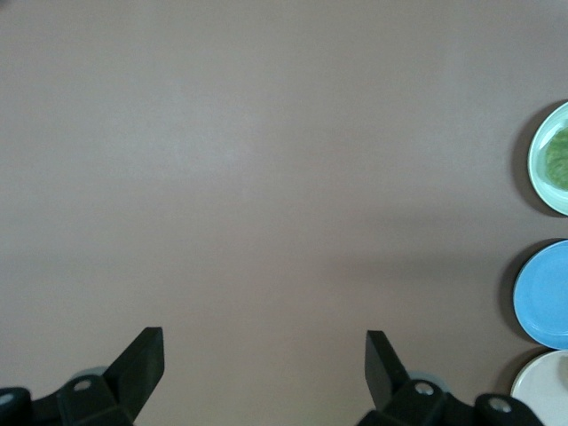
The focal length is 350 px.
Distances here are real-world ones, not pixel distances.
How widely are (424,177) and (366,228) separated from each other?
0.429 ft

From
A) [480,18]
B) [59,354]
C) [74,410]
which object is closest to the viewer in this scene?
[74,410]

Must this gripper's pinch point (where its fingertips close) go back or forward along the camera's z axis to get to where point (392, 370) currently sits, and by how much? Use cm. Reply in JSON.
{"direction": "back", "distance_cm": 4.7}

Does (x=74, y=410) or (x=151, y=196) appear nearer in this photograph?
(x=74, y=410)

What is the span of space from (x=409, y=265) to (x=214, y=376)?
415mm

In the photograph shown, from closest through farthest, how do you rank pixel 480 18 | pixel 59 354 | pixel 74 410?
pixel 74 410
pixel 480 18
pixel 59 354

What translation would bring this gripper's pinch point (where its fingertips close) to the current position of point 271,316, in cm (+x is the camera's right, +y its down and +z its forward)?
(-1.8, 11.9, 46.2)

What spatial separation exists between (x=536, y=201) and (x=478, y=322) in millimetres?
236

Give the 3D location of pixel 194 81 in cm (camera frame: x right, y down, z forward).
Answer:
(-15.6, -23.0, 58.0)

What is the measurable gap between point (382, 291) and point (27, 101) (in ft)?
2.32

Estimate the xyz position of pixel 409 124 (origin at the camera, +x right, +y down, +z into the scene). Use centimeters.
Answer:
(20.7, -15.6, 57.9)

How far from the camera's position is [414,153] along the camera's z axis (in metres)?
0.58

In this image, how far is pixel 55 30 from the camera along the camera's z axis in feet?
1.90

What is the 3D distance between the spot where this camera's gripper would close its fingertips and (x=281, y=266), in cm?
45.1

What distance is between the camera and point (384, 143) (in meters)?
0.58

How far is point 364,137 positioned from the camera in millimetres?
583

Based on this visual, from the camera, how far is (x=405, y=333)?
0.62 meters

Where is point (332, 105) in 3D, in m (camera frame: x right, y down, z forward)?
(0.077, -0.188, 0.578)

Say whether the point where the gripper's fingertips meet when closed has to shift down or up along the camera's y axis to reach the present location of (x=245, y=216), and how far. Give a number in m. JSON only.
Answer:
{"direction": "up", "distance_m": 0.063}

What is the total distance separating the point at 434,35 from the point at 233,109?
0.35 meters

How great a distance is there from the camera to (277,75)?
1.886ft

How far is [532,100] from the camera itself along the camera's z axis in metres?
0.57

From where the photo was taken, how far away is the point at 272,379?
641mm

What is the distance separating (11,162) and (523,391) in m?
1.01

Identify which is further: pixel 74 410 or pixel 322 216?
pixel 322 216

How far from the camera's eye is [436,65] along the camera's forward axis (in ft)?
1.86

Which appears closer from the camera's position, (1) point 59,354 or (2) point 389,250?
(2) point 389,250
